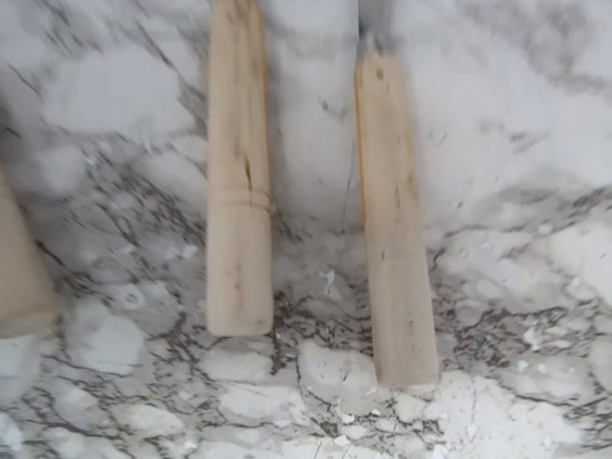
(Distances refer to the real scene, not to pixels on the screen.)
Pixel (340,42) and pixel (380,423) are 15 cm apart.
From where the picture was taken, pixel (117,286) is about 18 cm away.
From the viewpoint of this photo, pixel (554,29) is 20 cm away.
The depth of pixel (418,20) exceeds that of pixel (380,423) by 4 cm.
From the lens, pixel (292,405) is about 17 cm away.
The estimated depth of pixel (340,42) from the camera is 20 cm.
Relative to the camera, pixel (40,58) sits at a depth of 21 cm.
